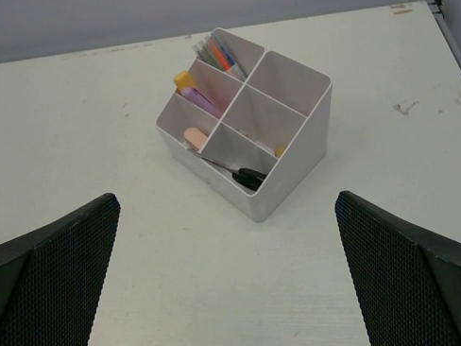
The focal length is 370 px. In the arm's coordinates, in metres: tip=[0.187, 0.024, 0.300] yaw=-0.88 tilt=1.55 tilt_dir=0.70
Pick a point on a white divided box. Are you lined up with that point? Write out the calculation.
White divided box: pixel (274, 109)
Spot straight below the gripper: (293, 341)
Offset right in the picture ~ 0.009 m (as if seen from straight overhead; perspective puts the point's pixel left of the landing spot)
Offset up in the picture ~ 0.231 m
Picture right, in the arm's axes = (cos(yaw), sin(yaw)) = (cos(-0.88), sin(-0.88)) = (0.637, -0.771)
Picture up, in the arm's axes = (-sin(yaw), cos(yaw)) = (0.771, 0.637)
Move = offset right * picture right + offset up * picture up = 0.009 * (0.637, -0.771) + 0.231 * (0.771, 0.637) = (0.184, 0.140) m
Goal = tip + move = (0.187, 0.024) + (0.184, 0.140) = (0.371, 0.164) m
Length of the move = sqrt(0.184**2 + 0.140**2) = 0.231 m
Lined up (within 0.02 m)? 0.231 >= 0.02, so no
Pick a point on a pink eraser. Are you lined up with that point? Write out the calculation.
Pink eraser: pixel (195, 136)
Spot straight below the gripper: (293, 341)
Offset right in the picture ~ -0.107 m
Offset up in the picture ~ 0.253 m
Picture right, in the arm's axes = (cos(yaw), sin(yaw)) = (cos(-0.88), sin(-0.88)) = (0.637, -0.771)
Picture up, in the arm's axes = (-sin(yaw), cos(yaw)) = (0.771, 0.637)
Move = offset right * picture right + offset up * picture up = -0.107 * (0.637, -0.771) + 0.253 * (0.771, 0.637) = (0.127, 0.244) m
Goal = tip + move = (0.187, 0.024) + (0.127, 0.244) = (0.314, 0.268) m
Length of the move = sqrt(0.127**2 + 0.244**2) = 0.275 m
Lined up (within 0.02 m)? 0.275 >= 0.02, so no
